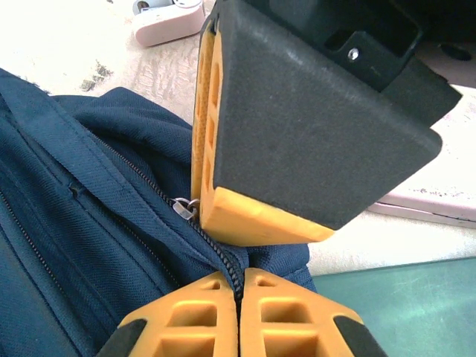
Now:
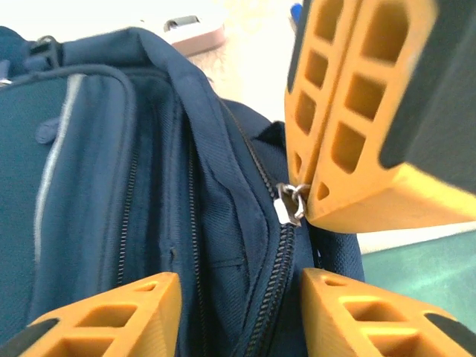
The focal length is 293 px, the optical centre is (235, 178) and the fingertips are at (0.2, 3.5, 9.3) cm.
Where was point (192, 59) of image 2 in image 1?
[165, 47]
